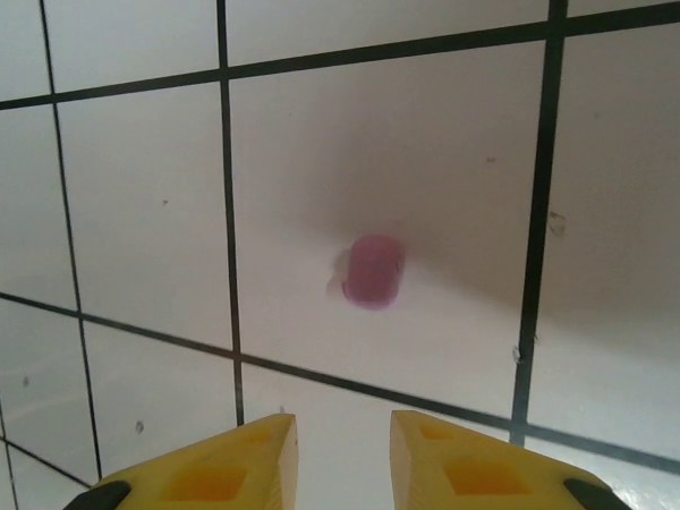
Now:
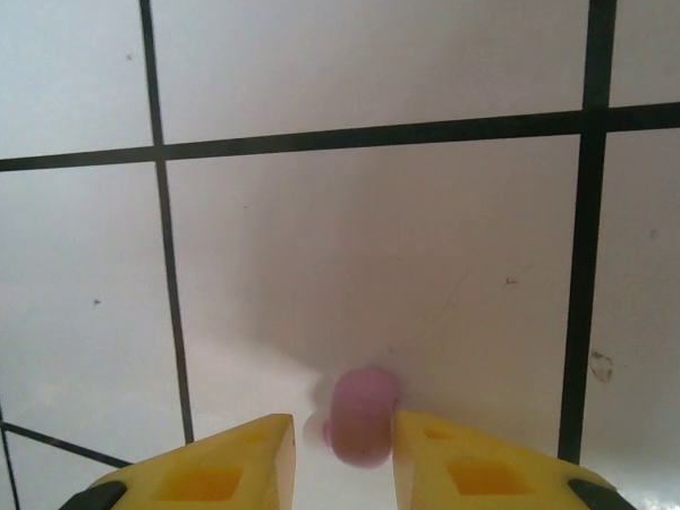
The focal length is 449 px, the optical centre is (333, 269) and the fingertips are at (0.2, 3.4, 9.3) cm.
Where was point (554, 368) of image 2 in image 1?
[522, 229]
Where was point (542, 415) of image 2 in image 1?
[511, 272]
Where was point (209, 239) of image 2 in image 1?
[259, 143]
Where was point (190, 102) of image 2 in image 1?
[250, 31]
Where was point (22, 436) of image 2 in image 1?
[95, 324]
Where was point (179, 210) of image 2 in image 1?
[237, 121]
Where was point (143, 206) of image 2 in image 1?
[208, 119]
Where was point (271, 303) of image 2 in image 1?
[306, 190]
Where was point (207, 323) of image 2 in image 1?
[255, 212]
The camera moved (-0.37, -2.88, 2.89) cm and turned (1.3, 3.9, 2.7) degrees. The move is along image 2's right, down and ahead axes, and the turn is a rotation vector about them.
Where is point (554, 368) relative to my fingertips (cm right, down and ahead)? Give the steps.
In image 1: (522, 229)
Lens distortion: small
Without the rotation = (522, 229) rotated by (-1.3, -3.9, -2.7) degrees = (485, 232)
Parallax in y = 232 - 368 = -136 px
Pixels from centre = 232 - 269 = -37 px
Depth = (focal length * move down - pixels from centre * move ahead) / parallax = (449 * (-2.88) - (-37) * 2.89) / (-136) = (-1293.12 - (-106.93)) / (-136) = -1186.19 / (-136) = 8.7 cm
Right of the camera = (x - centre x) * depth / focal length = (554 - 333) * 8.7 / 449 = 4.3 cm
Down from the camera = (y - centre y) * depth / focal length = (368 - 269) * 8.7 / 449 = 1.9 cm
From the fingertips = (right, down, depth) - fingertips = (4.3, 1.9, 8.7) - (0.2, 3.4, 9.3) = (4.1, -1.5, -0.6) cm
Is that point where the fingertips would close? maybe
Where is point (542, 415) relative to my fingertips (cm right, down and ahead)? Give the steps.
In image 1: (511, 272)
Lens distortion: small
Without the rotation = (511, 272) rotated by (-1.3, -3.9, -2.7) degrees = (477, 275)
Parallax in y = 275 - 415 = -140 px
Pixels from centre = 275 - 269 = 6 px
Depth = (focal length * move down - pixels from centre * move ahead) / parallax = (449 * (-2.88) - 6 * 2.89) / (-140) = (-1293.12 - 17.34) / (-140) = -1310.46 / (-140) = 9.4 cm
Right of the camera = (x - centre x) * depth / focal length = (542 - 333) * 9.4 / 449 = 4.4 cm
Down from the camera = (y - centre y) * depth / focal length = (415 - 269) * 9.4 / 449 = 3.1 cm
From the fingertips = (right, down, depth) - fingertips = (4.4, 3.1, 9.4) - (0.2, 3.4, 9.3) = (4.2, -0.3, 0.1) cm
Is that point where the fingertips would close? maybe
